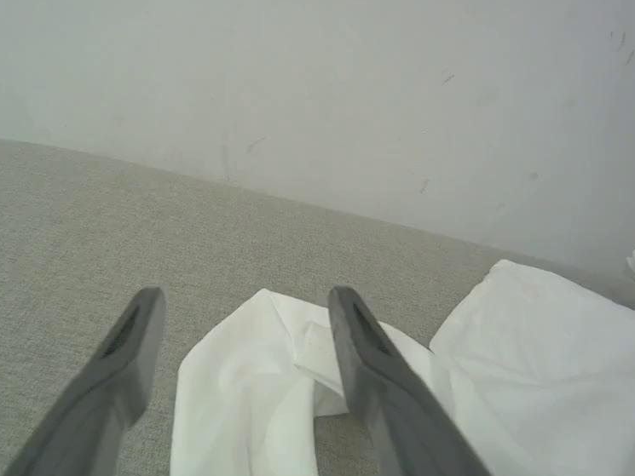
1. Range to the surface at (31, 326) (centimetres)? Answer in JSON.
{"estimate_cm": 19.7}
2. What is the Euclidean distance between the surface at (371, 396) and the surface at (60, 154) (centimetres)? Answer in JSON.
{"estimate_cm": 42.0}
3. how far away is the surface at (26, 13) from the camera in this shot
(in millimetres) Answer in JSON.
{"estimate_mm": 449}
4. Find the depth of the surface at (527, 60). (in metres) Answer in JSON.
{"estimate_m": 0.493}
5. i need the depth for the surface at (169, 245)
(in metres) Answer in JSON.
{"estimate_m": 0.283}
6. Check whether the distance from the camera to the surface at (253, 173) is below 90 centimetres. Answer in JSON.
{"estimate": true}
